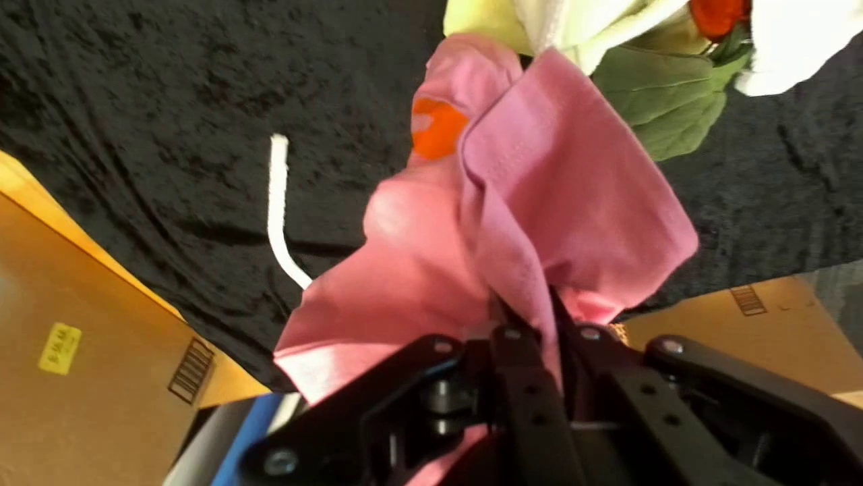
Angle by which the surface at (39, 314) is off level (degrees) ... 90 deg
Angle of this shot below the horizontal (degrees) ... 50 deg
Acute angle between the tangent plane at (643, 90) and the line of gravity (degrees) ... 56 deg
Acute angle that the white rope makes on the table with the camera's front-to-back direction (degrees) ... 2 deg
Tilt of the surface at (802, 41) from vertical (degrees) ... 72 deg
